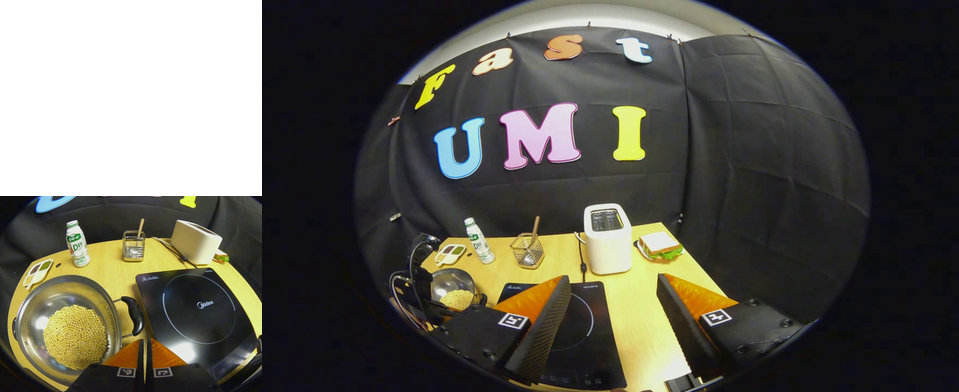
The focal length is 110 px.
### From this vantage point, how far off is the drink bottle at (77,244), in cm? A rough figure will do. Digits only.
29

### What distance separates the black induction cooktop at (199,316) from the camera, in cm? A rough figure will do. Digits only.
18

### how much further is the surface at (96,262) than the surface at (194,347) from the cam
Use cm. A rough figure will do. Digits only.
24

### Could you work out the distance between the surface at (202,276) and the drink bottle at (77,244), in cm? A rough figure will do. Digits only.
41

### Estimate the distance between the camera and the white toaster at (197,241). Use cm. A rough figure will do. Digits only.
29

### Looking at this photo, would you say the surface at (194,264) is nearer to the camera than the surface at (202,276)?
No

